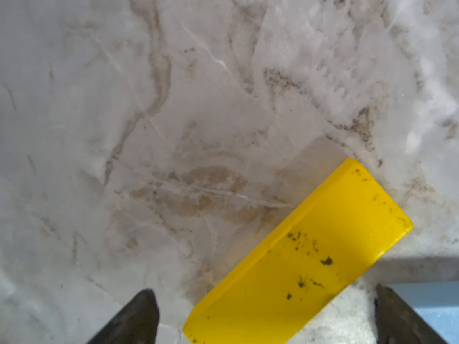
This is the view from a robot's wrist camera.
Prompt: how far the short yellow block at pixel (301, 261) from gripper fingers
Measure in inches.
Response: 0.7 in

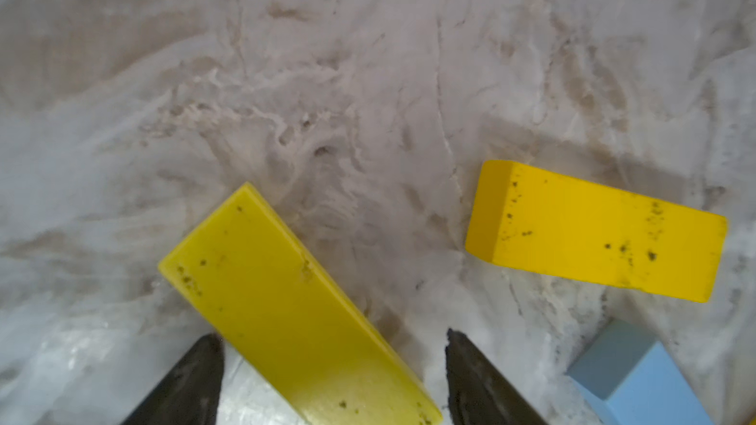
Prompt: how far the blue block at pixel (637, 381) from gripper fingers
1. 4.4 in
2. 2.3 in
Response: 1

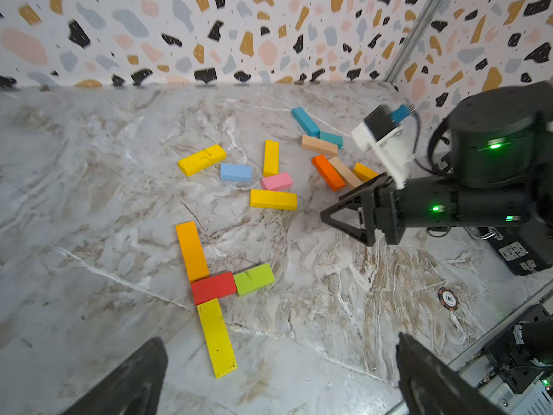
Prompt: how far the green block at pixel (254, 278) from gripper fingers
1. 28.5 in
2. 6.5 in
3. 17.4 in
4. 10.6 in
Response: 4

